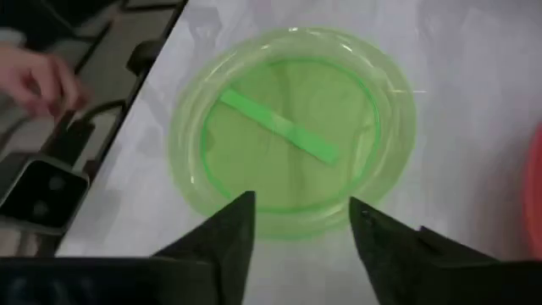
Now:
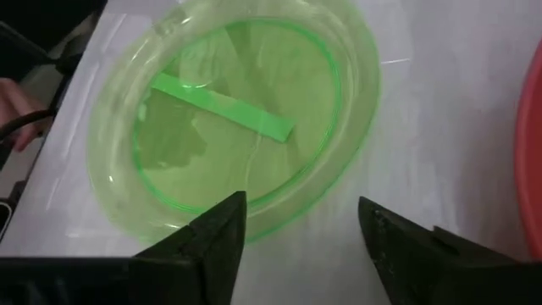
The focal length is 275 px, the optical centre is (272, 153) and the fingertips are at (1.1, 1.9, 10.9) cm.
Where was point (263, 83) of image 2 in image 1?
[317, 113]
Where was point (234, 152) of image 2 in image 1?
[288, 167]
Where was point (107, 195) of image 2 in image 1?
[186, 188]
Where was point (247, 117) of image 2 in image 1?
[301, 139]
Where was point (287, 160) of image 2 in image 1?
[332, 180]
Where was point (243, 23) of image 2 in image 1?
[304, 60]
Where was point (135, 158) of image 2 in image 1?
[202, 158]
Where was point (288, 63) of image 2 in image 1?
[338, 100]
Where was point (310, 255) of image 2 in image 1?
[338, 261]
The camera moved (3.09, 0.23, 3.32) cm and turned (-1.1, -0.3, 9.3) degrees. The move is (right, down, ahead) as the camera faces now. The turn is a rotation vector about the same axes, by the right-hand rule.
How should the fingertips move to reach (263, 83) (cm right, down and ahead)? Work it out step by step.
In image 1: (317, 113)
Lens distortion: small
Corrected for the turn = (317, 113) rotated by (1.1, 0.3, -9.3) degrees = (311, 101)
Disparity in x = 311 − 263 = 48 px
Pixels from centre = 311 − 272 = 39 px
Depth = (focal length × move right − pixels from centre × move ahead) / disparity = (275 × 3.09 − 39 × 3.32) / 48 = (849.75 − 129.48) / 48 = 720.27 / 48 = 15.0 cm
Right of the camera = (x − centre x) × depth / focal length = (263 − 272) × 15.0 / 275 = -0.5 cm
Down from the camera = (y − centre y) × depth / focal length = (83 − 153) × 15.0 / 275 = -3.8 cm
Offset = (right, down, depth) − fingertips = (-0.5, -3.8, 15.0) − (1.1, 1.9, 10.9) = (-1.6, -5.7, 4.1) cm
Between the fingers? no
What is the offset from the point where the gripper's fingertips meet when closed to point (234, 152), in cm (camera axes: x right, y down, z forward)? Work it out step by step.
In image 1: (288, 167)
Lens distortion: small
Corrected for the turn = (288, 167) rotated by (1.1, 0.3, -9.3) degrees = (291, 159)
Disparity in x = 291 − 234 = 57 px
Pixels from centre = 291 − 272 = 19 px
Depth = (focal length × move right − pixels from centre × move ahead) / disparity = (275 × 3.09 − 19 × 3.32) / 57 = (849.75 − 63.08) / 57 = 786.67 / 57 = 13.8 cm
Right of the camera = (x − centre x) × depth / focal length = (234 − 272) × 13.8 / 275 = -1.9 cm
Down from the camera = (y − centre y) × depth / focal length = (152 − 153) × 13.8 / 275 = -0.1 cm
Offset = (right, down, depth) − fingertips = (-1.9, -0.1, 13.8) − (1.1, 1.9, 10.9) = (-3.0, -2.0, 2.9) cm
Between the fingers? no
